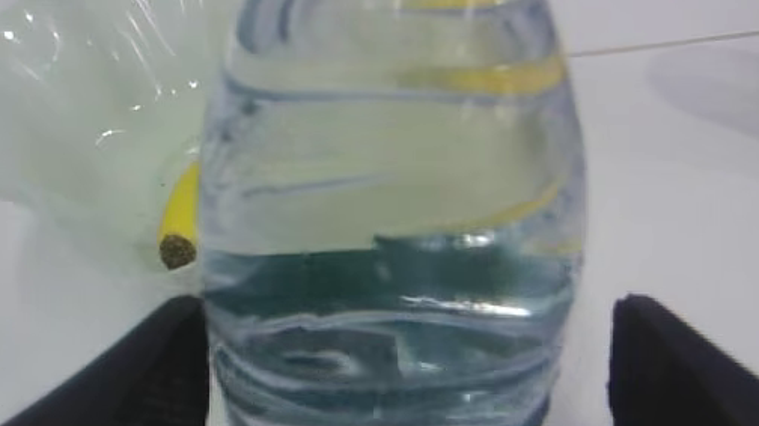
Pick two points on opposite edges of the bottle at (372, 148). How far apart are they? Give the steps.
True span: about 16.2 cm
Opposite edges: (202, 148), (582, 148)
Apparent span = 582 - 202 = 380 px
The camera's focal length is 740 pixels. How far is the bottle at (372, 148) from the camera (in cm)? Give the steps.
Distance from the camera = focal length * true span / apparent span = 740 * 16.2 / 380 = 31.5 cm
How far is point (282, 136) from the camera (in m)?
0.31
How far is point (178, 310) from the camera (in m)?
0.11
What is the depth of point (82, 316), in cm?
23.7
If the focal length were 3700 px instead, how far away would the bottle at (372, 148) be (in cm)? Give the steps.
Distance from the camera = focal length * true span / apparent span = 3700 * 16.2 / 380 = 157.7 cm
